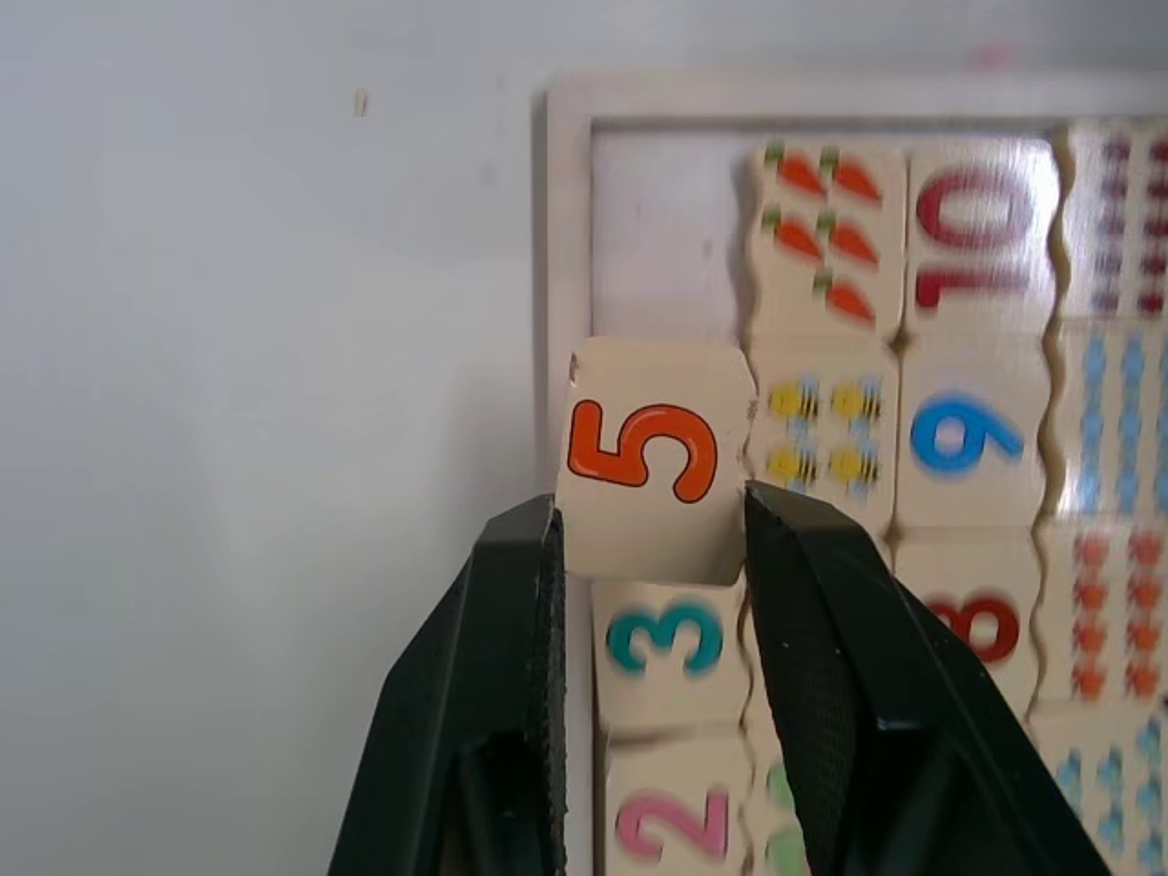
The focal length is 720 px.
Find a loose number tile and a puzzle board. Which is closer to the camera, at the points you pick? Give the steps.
Loose number tile: pixel (650, 457), depth ≈ 9.7 cm
Puzzle board: pixel (557, 218), depth ≈ 13.2 cm
Depths: 9.7 < 13.2
Closer to the camera: loose number tile
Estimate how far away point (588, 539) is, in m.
0.10
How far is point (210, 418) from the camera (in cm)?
13.5
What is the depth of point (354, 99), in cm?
13.2
